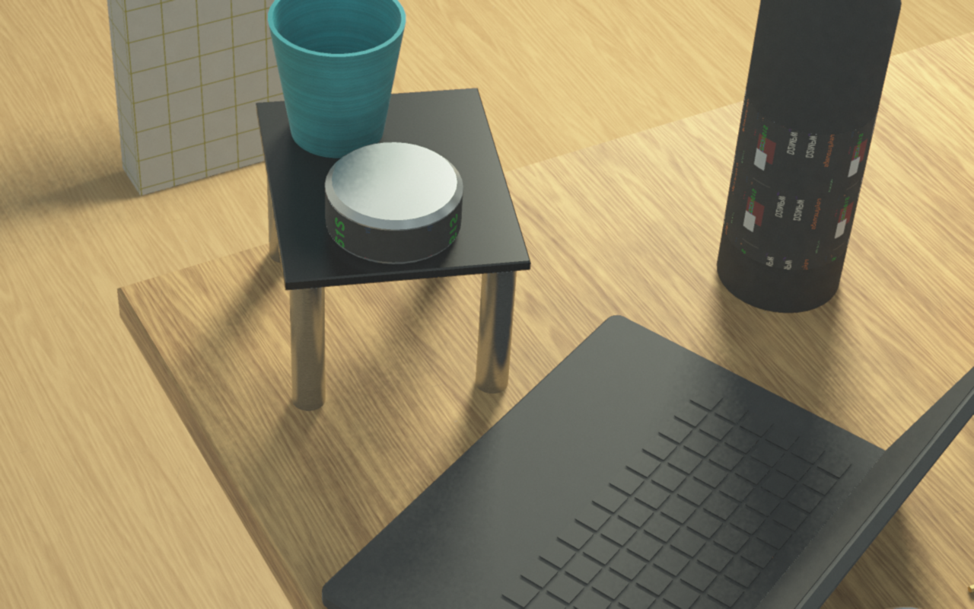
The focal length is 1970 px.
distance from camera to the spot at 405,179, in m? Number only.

1.21

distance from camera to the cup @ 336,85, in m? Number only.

1.23

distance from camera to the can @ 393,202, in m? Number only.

1.19

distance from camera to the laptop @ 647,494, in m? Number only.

1.22

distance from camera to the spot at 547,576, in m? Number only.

1.16

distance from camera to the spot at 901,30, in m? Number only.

3.05

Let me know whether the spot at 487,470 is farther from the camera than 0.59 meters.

yes

